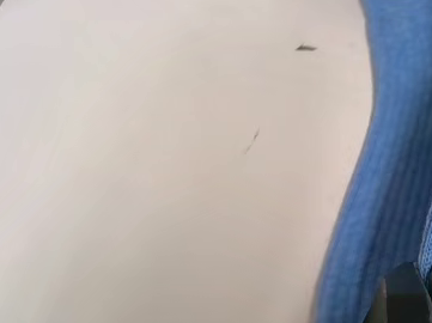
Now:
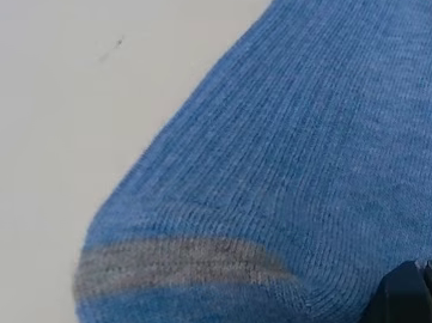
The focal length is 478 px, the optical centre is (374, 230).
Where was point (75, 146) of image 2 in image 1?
[241, 239]
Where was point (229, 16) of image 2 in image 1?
[342, 114]
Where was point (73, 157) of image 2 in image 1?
[242, 250]
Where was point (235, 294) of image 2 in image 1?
out of view
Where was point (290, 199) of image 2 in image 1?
out of view
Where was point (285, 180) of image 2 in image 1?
hidden
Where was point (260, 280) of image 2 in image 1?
out of view
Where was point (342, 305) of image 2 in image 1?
out of view
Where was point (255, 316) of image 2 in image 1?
out of view
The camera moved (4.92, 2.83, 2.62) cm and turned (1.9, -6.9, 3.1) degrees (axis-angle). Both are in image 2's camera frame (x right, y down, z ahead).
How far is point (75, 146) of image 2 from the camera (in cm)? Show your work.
Same point in image 1: (241, 239)
Lens distortion: small
With the camera's turn undone = (241, 239) rotated by (-1.9, 6.9, -3.1) degrees = (302, 260)
Shift in x = 302 − 75 = 227 px
Pixels from centre = 302 − 374 = -72 px
Depth = (focal length × move right − pixels from centre × move ahead) / shift = (478 × 4.92 − (-72) × 2.62) / 227 = (2351.76 − (-188.64)) / 227 = 2540.4 / 227 = 11.2 cm
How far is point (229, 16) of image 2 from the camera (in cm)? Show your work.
Same point in image 1: (342, 114)
Lens distortion: small
With the camera's turn undone = (342, 114) rotated by (-1.9, 6.9, -3.1) degrees = (394, 131)
Shift in x = 394 − 229 = 165 px
Pixels from centre = 394 − 374 = 20 px
Depth = (focal length × move right − pixels from centre × move ahead) / shift = (478 × 4.92 − 20 × 2.62) / 165 = (2351.76 − 52.4) / 165 = 2299.36 / 165 = 13.9 cm
